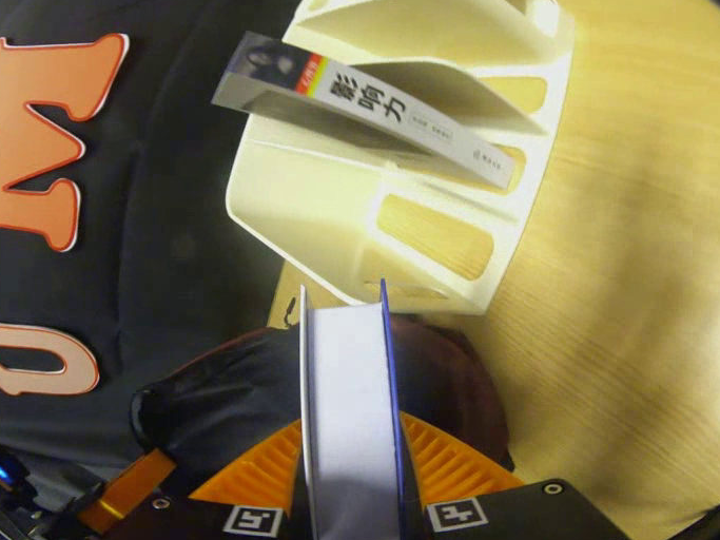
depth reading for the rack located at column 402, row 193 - 371 millimeters
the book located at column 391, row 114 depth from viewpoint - 188 millimeters
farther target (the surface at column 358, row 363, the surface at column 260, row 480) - the surface at column 358, row 363
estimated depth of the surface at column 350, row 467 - 97 millimeters
